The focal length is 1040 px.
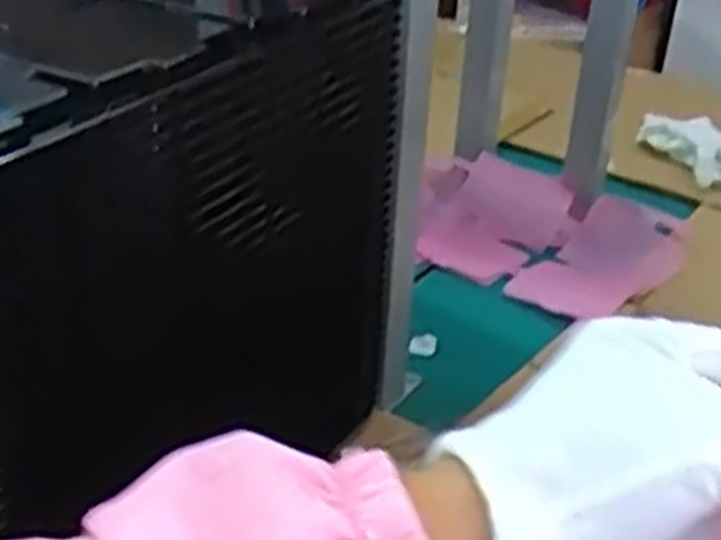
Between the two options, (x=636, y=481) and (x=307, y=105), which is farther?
(x=307, y=105)

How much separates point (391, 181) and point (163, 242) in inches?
7.78

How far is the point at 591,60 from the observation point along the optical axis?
2.845 ft

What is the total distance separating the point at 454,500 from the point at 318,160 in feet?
0.925

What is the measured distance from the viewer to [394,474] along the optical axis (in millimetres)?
253

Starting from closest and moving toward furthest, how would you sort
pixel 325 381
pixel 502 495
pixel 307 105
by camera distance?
pixel 502 495
pixel 307 105
pixel 325 381

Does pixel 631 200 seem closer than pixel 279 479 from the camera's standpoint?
No

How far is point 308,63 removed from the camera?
0.468m

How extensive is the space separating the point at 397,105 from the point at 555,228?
0.369 m

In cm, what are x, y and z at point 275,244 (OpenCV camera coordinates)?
(-4.1, -1.2, 50.3)

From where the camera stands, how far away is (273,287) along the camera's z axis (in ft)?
1.716

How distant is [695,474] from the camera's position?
0.815ft

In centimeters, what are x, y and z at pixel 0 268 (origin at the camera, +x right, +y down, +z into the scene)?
(-11.8, -0.1, 34.0)

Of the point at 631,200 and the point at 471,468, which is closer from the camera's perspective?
the point at 471,468

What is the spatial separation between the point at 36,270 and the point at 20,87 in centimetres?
8.3

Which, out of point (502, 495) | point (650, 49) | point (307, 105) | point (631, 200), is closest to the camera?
point (502, 495)

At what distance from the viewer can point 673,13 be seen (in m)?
2.741

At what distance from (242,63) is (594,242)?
553 mm

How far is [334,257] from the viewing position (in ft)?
1.833

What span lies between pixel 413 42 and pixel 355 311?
156 mm

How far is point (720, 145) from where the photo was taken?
105.4 centimetres

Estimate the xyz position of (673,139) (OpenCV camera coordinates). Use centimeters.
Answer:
(32.2, -13.5, 107.9)

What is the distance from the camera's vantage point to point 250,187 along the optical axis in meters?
0.461
